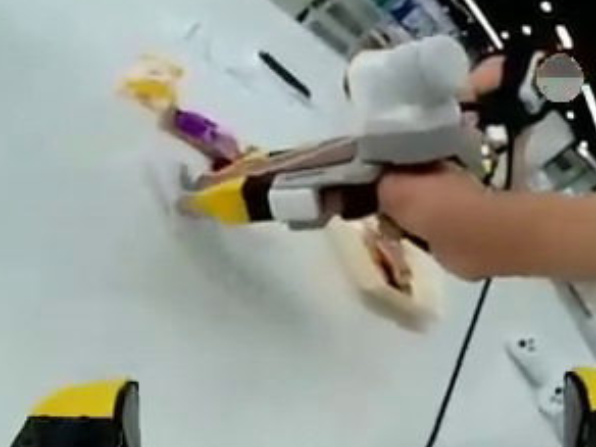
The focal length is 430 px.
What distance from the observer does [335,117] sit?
82.0 cm

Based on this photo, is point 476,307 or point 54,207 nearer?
point 54,207

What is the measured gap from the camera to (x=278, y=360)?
0.318 meters

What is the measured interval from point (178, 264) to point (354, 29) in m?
3.314

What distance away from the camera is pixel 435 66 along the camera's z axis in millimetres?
211

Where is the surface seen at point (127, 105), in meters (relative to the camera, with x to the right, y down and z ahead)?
(-0.159, -0.104, 0.366)

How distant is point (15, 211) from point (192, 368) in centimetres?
14.6

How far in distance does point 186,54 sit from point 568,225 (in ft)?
1.550

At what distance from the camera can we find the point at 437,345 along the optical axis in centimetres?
52.4

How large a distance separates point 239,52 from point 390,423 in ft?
1.893

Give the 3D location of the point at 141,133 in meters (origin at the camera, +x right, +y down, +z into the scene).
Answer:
(-0.139, -0.076, 0.359)

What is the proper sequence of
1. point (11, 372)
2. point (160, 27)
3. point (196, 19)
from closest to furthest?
point (11, 372) < point (160, 27) < point (196, 19)

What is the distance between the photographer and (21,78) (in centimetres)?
27.6

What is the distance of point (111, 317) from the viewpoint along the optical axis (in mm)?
237

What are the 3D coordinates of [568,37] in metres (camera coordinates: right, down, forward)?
(3.285, -2.226, 4.173)

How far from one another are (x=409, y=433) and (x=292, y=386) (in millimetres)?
142

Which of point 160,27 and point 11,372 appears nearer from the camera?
point 11,372

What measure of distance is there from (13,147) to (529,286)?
141.4 cm

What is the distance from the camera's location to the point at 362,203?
288 millimetres

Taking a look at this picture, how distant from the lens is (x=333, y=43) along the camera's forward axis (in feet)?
10.566

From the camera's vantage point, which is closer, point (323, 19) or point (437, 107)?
point (437, 107)

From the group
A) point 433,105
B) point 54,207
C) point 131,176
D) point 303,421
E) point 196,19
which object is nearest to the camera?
point 433,105

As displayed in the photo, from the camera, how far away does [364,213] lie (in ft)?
0.960
